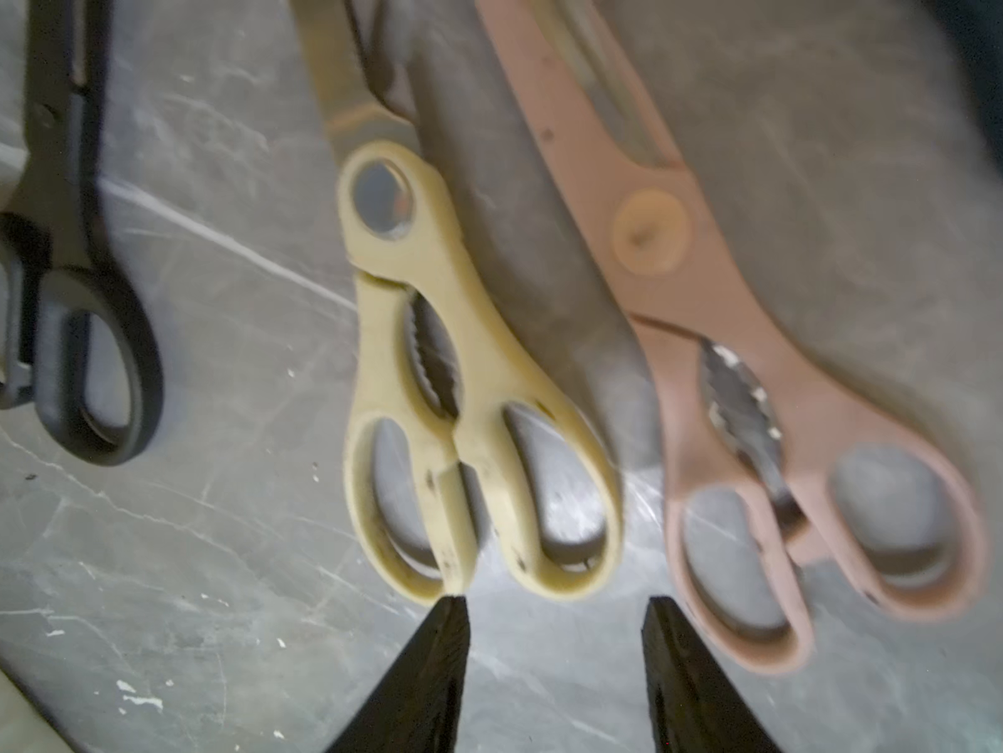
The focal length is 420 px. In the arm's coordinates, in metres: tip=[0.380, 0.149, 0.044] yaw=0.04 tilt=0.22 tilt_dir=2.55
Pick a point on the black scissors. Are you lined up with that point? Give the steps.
Black scissors: at (1000, 32)
Going straight down, the gripper lands at: (570, 500)
Error right in the picture ≈ 0.075 m
Error up in the picture ≈ 0.108 m
Picture right, in the arm's axes = (cos(yaw), sin(yaw)) = (cos(0.04), sin(0.04)) = (0.999, 0.040)
Picture up, in the arm's axes = (-sin(yaw), cos(yaw)) = (-0.040, 0.999)
Move = error right × picture right + error up × picture up = 0.075 × (0.999, 0.040) + 0.108 × (-0.040, 0.999) = (0.071, 0.111) m
Target = tip + move = (0.380, 0.149) + (0.071, 0.111) = (0.451, 0.260) m
Length of the move = √(0.071² + 0.111²) = 0.132 m
Lined up (within 0.02 m)? 0.132 ≥ 0.02, so no
